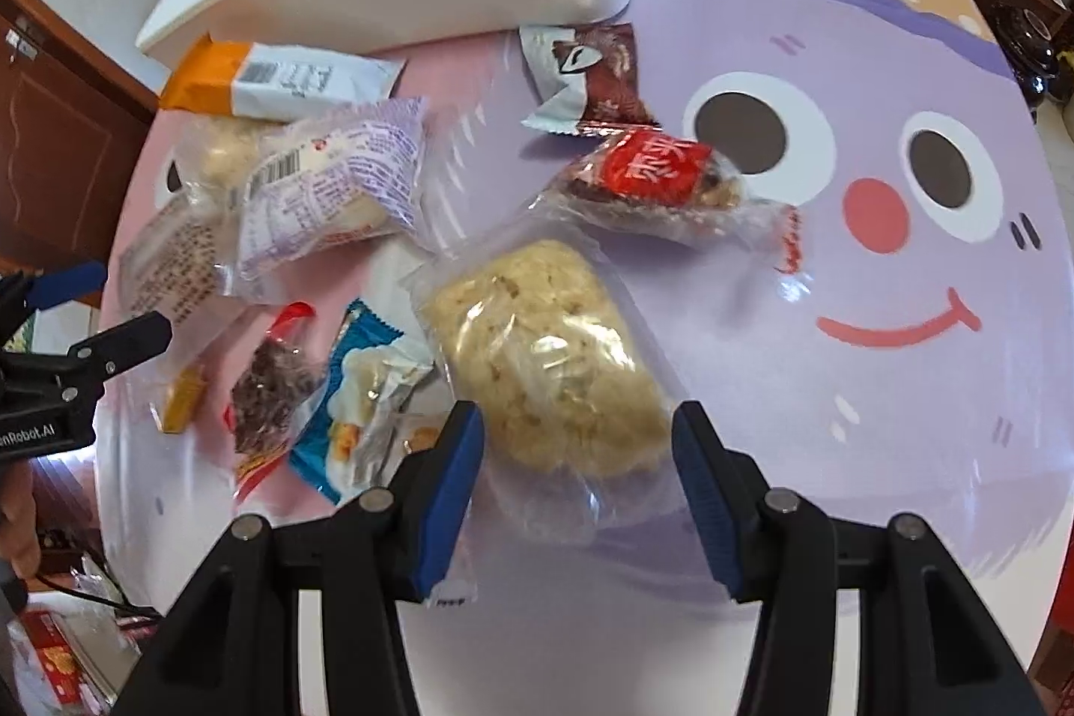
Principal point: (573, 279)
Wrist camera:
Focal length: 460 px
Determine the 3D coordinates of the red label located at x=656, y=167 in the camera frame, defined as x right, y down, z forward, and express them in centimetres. (2.3, -3.6, 12.7)
